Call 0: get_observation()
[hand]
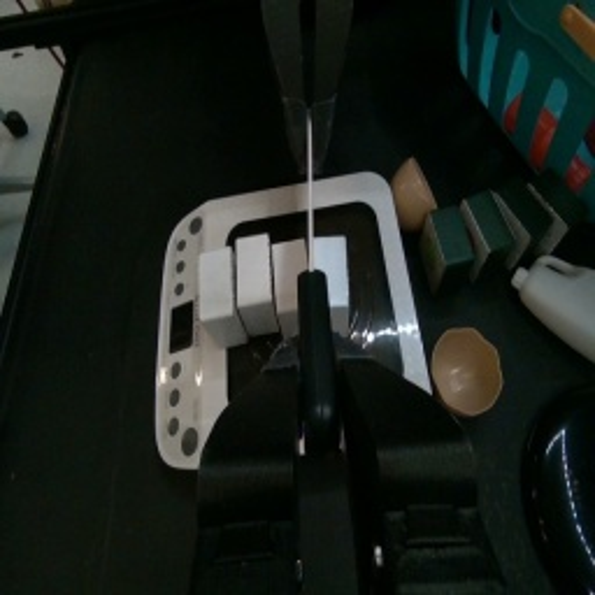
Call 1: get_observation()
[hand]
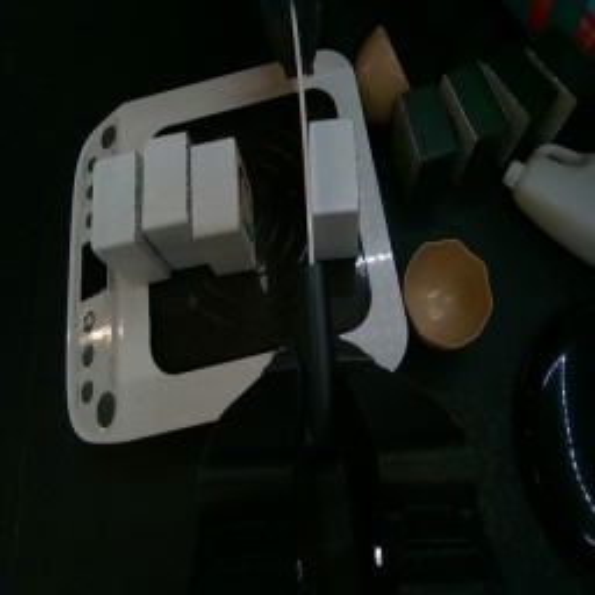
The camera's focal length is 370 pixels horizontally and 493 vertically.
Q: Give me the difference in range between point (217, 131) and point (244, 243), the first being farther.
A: 0.046m.
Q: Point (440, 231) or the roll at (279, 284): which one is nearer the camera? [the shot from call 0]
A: The roll at (279, 284) is nearer the lens.
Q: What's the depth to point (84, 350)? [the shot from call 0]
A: Close to 0.283m.
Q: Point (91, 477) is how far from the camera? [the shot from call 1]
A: 0.192m.
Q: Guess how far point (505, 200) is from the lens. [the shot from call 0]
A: It's 0.256m away.
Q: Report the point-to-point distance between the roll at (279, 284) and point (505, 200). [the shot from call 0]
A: Around 0.167m.
